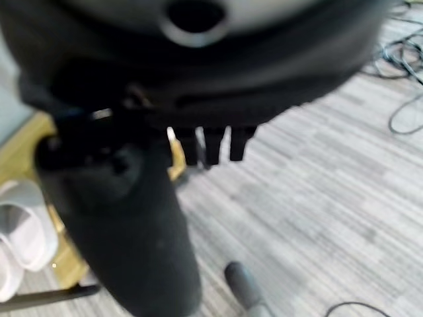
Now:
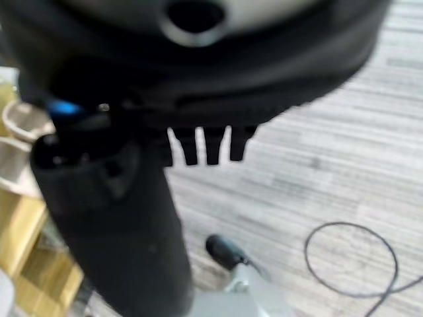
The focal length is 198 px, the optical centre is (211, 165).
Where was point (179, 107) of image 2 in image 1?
on the gripper
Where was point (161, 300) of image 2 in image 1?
on the gripper
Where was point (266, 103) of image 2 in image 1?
on the gripper
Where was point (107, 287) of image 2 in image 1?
on the gripper
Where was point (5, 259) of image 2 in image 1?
hidden
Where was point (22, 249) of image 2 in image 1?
hidden
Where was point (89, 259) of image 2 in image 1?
on the gripper
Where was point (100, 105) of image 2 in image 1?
on the gripper
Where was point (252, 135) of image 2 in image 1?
on the gripper
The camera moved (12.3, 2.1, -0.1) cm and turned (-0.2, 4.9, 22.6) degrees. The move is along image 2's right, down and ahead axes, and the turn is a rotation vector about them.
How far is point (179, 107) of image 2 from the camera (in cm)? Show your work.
In image 1: it moves with the camera, so can't triangulate
Depth ≈ 5.4 cm
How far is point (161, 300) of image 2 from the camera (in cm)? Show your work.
In image 1: it moves with the camera, so can't triangulate
Depth ≈ 6.9 cm
